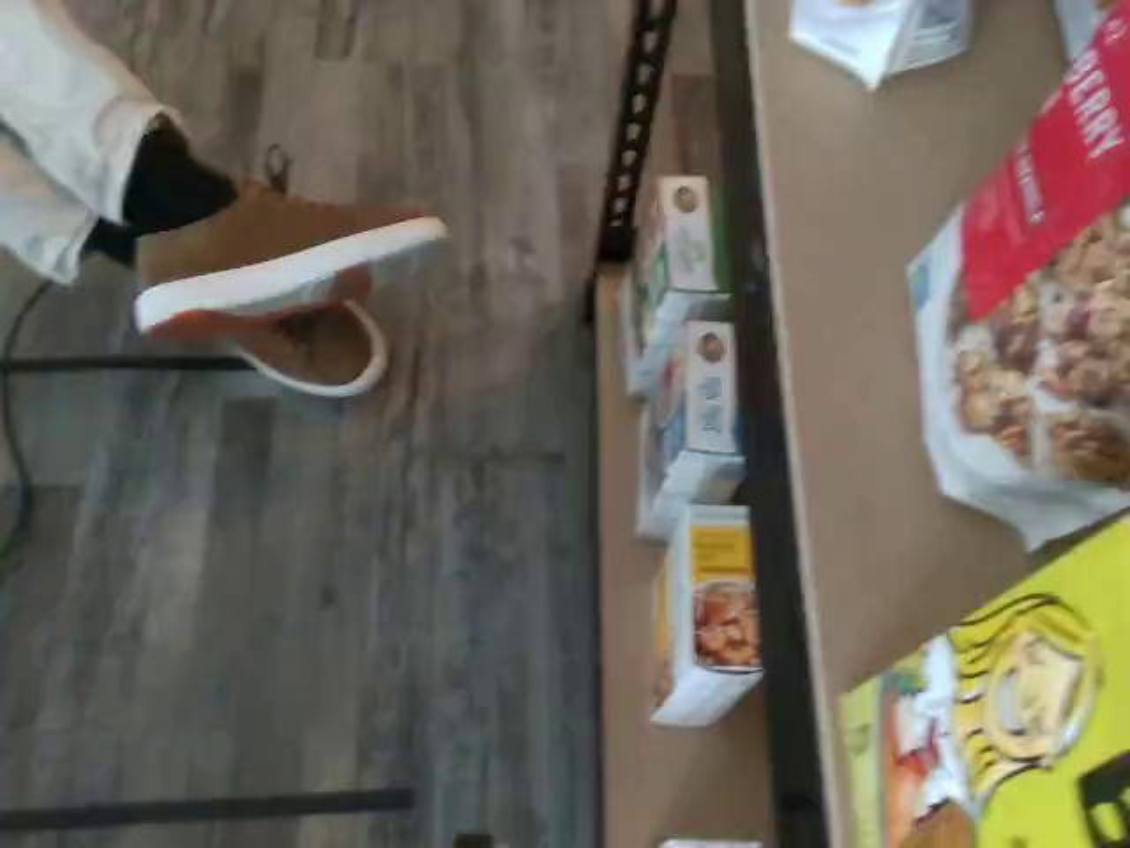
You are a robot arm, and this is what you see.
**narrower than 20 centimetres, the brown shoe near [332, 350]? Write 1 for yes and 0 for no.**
1

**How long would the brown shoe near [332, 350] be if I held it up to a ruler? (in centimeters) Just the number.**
13.7

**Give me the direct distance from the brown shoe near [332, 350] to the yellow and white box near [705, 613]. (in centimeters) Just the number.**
53.4

